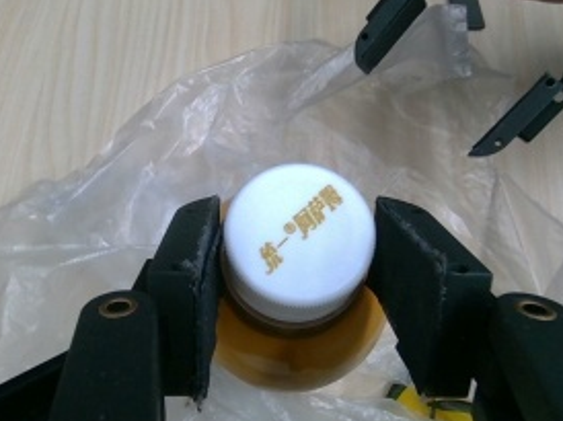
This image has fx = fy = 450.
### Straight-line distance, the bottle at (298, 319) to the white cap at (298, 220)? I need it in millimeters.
20 mm

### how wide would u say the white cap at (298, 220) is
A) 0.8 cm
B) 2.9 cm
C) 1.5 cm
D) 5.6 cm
B

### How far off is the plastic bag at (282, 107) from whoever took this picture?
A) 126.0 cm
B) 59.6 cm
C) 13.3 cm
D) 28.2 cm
D

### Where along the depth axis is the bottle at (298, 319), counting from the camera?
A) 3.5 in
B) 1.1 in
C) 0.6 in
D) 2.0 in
A

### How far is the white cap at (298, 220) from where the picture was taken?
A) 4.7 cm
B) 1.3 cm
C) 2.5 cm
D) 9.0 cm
D

